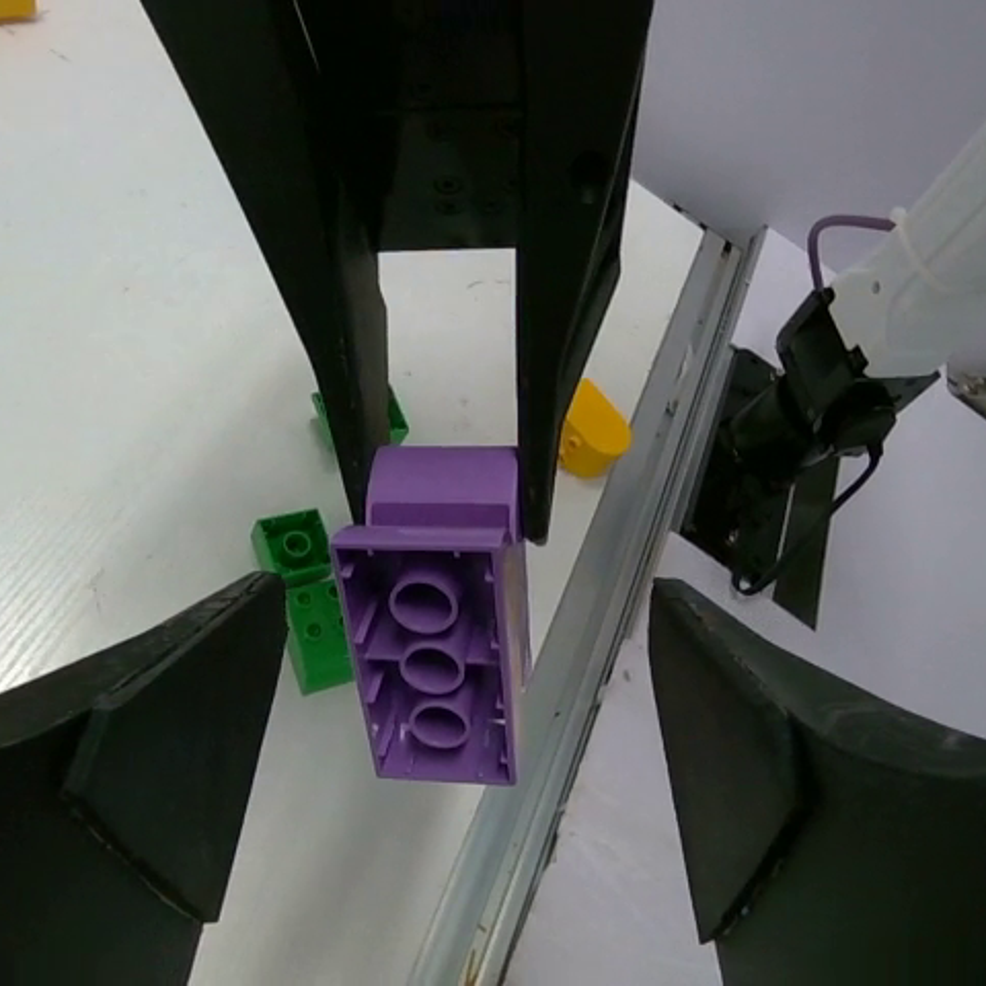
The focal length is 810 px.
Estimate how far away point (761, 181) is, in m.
0.72
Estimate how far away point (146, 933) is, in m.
0.09
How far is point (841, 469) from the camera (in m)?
0.64
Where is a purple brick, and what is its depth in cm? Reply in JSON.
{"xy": [432, 574], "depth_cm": 14.9}
